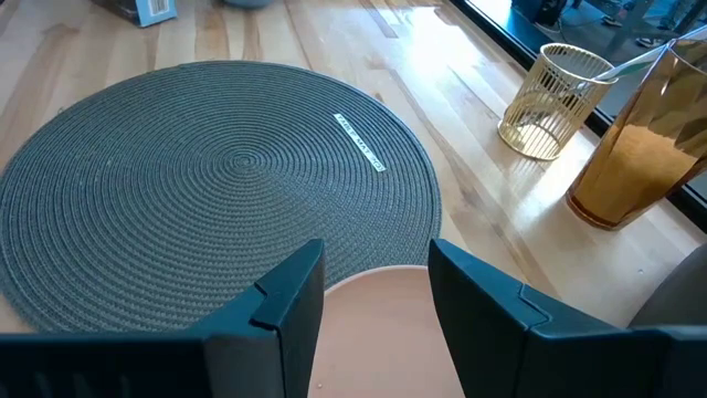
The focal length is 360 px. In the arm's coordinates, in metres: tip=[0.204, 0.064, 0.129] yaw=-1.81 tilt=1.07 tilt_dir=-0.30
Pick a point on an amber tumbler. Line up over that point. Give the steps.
Amber tumbler: at (649, 155)
Where the gripper would land: (343, 383)
Error right in the image: about 0.240 m
Error up in the image: about 0.156 m
Image right, in the arm's axes = (cos(yaw), sin(yaw)) = (cos(-1.81), sin(-1.81)) = (-0.237, -0.972)
Image up, in the arm's axes = (-sin(yaw), cos(yaw)) = (0.972, -0.237)
Move = error right * image right + error up * image up = 0.240 * (-0.237, -0.972) + 0.156 * (0.972, -0.237) = (0.095, -0.270) m
Target = tip + move = (0.204, 0.064) + (0.095, -0.270) = (0.299, -0.206) m
Distance to move = sqrt(0.095^2 + (-0.270)^2) = 0.286 m
Already lined up (within 0.02 m)? 0.286 >= 0.02, so no
